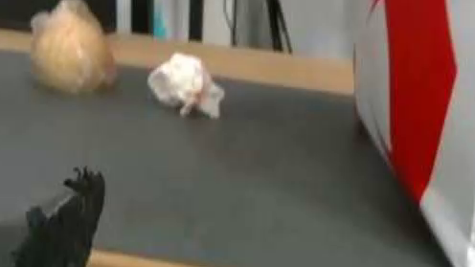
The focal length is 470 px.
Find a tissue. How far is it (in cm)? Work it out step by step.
Pixel: (185, 82)
Endpoints: (169, 106), (210, 73)
Span in pixels = √((210 - 169)² + (106 - 73)²) = 53 px
Real span ≈ 5.0 cm
Distance = focal length · real span / span in pixels = 470 · 5.0 / 53 = 44.3 cm
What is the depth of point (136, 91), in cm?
52.3
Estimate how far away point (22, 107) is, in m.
0.443
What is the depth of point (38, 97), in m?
0.476
